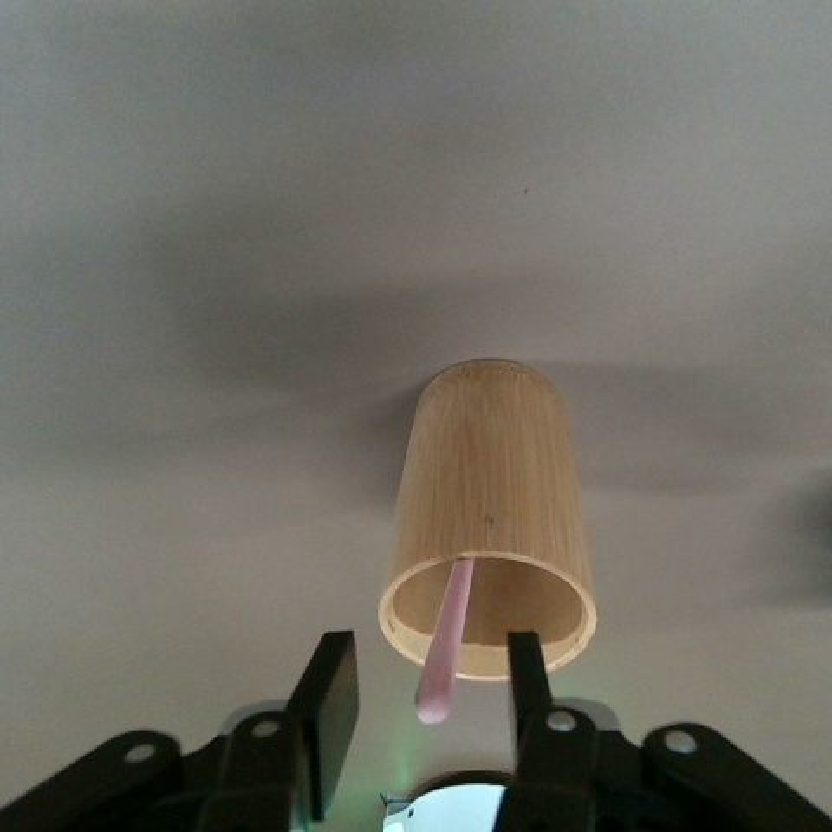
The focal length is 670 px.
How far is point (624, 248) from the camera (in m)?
0.296
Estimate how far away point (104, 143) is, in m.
0.275
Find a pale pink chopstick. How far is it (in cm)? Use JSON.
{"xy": [439, 675], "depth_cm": 16.5}
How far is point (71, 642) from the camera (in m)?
0.487
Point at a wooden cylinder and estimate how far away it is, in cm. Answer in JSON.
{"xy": [489, 493], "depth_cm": 25.6}
